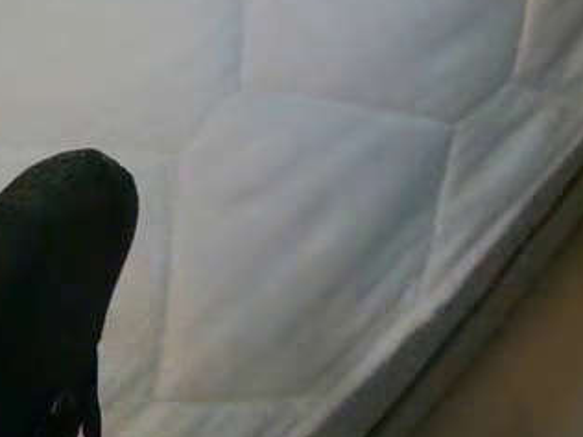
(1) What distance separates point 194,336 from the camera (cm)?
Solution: 26.1
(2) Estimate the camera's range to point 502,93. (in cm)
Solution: 29.8
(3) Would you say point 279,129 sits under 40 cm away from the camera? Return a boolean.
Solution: true
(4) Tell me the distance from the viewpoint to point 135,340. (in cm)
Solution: 25.6
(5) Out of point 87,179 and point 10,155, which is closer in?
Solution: point 87,179
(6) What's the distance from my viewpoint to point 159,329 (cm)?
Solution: 25.8
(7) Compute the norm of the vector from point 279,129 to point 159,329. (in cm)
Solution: 7.9
